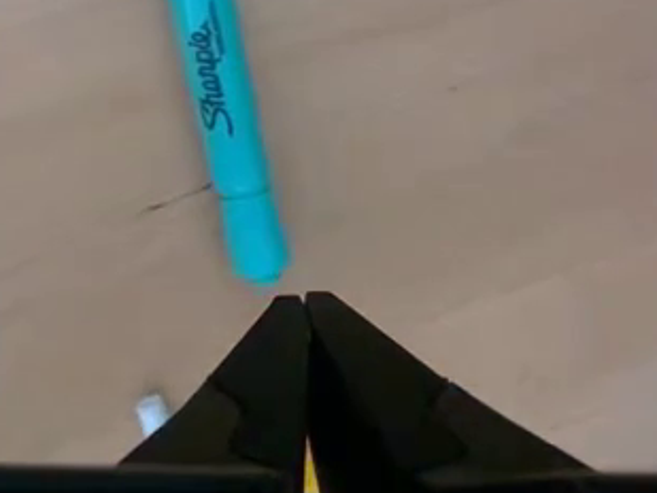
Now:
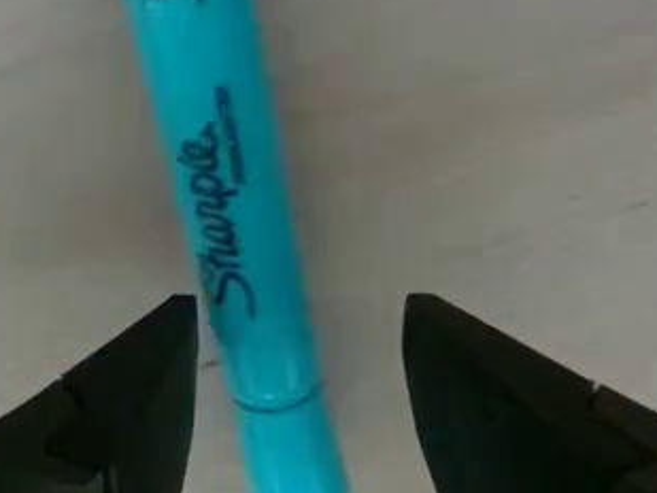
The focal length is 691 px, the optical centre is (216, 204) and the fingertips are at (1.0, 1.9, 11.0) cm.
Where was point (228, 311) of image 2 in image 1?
[216, 131]
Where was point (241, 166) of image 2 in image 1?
[222, 45]
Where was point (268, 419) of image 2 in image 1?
[238, 203]
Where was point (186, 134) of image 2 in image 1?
[193, 29]
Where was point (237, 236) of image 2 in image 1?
[221, 86]
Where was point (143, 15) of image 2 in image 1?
out of view
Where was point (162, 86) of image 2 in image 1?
[181, 3]
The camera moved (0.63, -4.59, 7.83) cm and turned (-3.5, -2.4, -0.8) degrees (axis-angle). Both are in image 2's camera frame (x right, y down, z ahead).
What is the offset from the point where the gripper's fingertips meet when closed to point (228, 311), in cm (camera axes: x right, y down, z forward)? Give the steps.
Same point in image 1: (216, 131)
Lens distortion: small
Without the rotation = (216, 131) rotated by (3.5, 2.4, 0.8) degrees = (246, 88)
Disparity in y = 88 - 311 = -223 px
Pixels from centre = 88 - 204 = -116 px
Depth = (focal length · move down - pixels from centre · move ahead) / disparity = (691 · (-4.59) - (-116) · 7.83) / (-223) = (-3171.69 - (-908.28)) / (-223) = -2263.41 / (-223) = 10.1 cm
Right of the camera = (x - centre x) · depth / focal length = (228 - 216) · 10.1 / 691 = 0.2 cm
Down from the camera = (y - centre y) · depth / focal length = (311 - 204) · 10.1 / 691 = 1.6 cm
Offset = (right, down, depth) - fingertips = (0.2, 1.6, 10.1) - (1.0, 1.9, 11.0) = (-0.8, -0.3, -0.9) cm
If I closed now, would that point be between the fingertips? yes
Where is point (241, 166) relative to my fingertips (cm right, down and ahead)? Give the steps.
Same point in image 1: (222, 45)
Lens distortion: small
Without the rotation = (222, 45) rotated by (3.5, 2.4, 0.8) degrees = (254, 0)
Disparity in y = 0 - 166 = -166 px
Pixels from centre = 0 - 204 = -204 px
Depth = (focal length · move down - pixels from centre · move ahead) / disparity = (691 · (-4.59) - (-204) · 7.83) / (-166) = (-3171.69 - (-1597.32)) / (-166) = -1574.37 / (-166) = 9.5 cm
Right of the camera = (x - centre x) · depth / focal length = (241 - 216) · 9.5 / 691 = 0.3 cm
Down from the camera = (y - centre y) · depth / focal length = (166 - 204) · 9.5 / 691 = -0.5 cm
Offset = (right, down, depth) - fingertips = (0.3, -0.5, 9.5) - (1.0, 1.9, 11.0) = (-0.7, -2.4, -1.5) cm
If I closed now, would that point be between the fingertips? no
